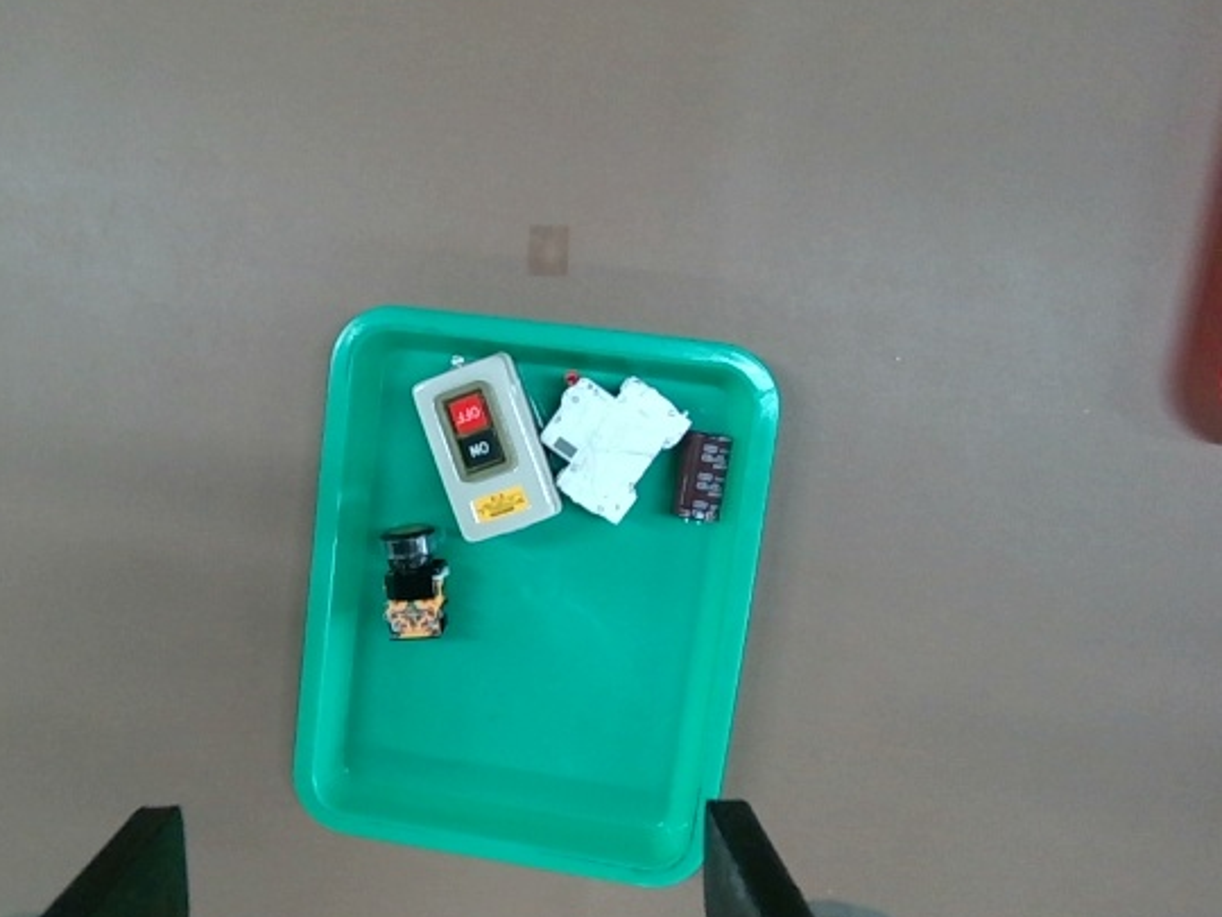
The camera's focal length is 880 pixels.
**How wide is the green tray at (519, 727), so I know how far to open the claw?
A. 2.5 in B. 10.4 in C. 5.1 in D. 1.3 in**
B

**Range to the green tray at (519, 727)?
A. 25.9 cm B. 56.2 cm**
B

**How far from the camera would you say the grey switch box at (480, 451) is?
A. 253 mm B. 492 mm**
B

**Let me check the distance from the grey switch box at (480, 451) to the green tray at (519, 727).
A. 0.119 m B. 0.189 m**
B

